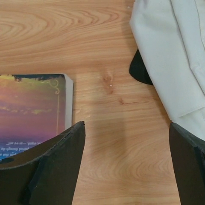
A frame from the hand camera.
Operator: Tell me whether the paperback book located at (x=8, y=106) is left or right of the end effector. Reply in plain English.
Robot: Measured against the claw, the paperback book located at (x=8, y=106) lies left.
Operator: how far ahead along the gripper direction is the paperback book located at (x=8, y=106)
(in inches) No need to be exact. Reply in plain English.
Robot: Measured along the approach axis, the fingertips are short of the paperback book located at (x=8, y=106) by 2 in.
